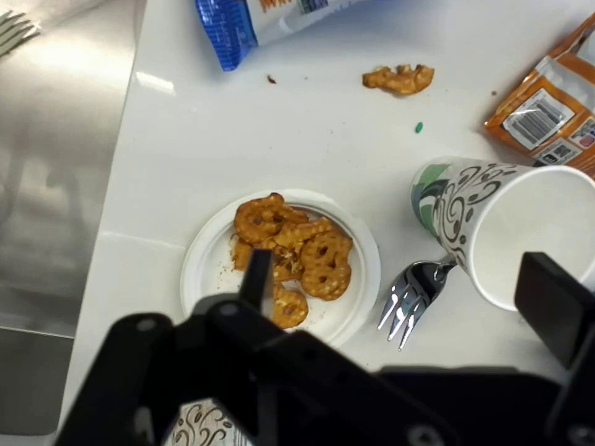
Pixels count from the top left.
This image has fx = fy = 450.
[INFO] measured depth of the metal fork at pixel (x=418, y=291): 39 cm
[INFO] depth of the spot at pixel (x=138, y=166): 32 cm
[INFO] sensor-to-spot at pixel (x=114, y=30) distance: 43 cm
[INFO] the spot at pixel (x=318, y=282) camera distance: 35 cm
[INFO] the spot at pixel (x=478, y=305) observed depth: 41 cm
